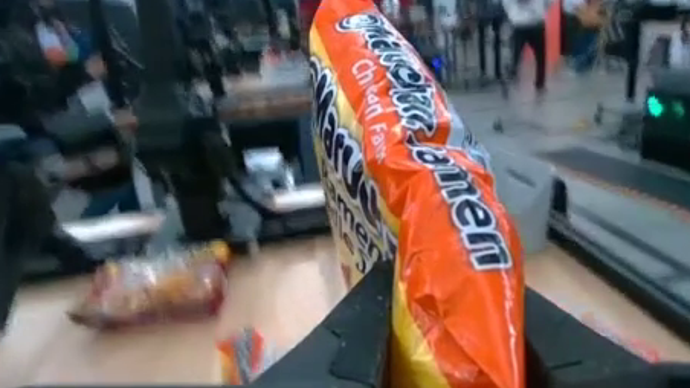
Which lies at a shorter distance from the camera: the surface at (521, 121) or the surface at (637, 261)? surface at (637, 261)
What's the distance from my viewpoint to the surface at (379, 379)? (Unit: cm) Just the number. 6
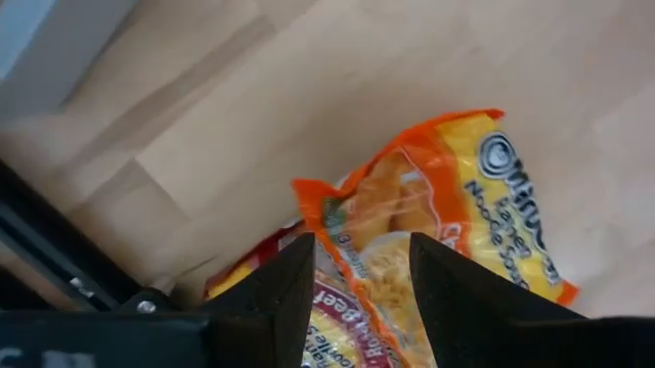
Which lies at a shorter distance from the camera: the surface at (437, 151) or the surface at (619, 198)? surface at (437, 151)
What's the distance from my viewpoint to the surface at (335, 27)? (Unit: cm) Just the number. 17
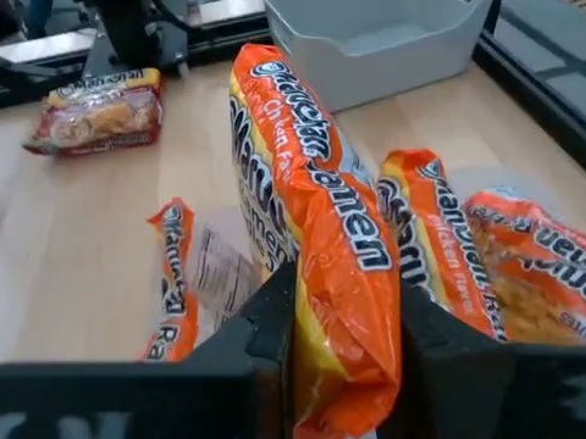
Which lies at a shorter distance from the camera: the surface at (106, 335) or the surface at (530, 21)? surface at (106, 335)
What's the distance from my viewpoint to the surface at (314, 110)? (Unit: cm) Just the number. 11
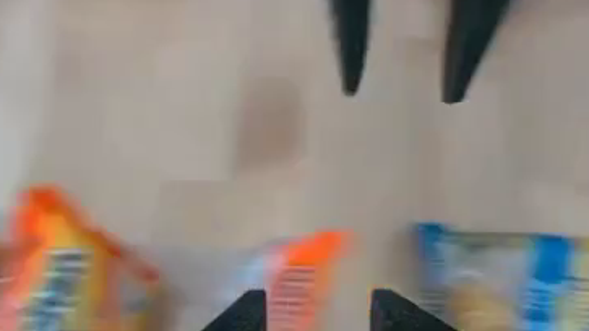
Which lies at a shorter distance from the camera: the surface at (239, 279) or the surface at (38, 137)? surface at (239, 279)
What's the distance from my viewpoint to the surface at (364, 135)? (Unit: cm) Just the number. 36
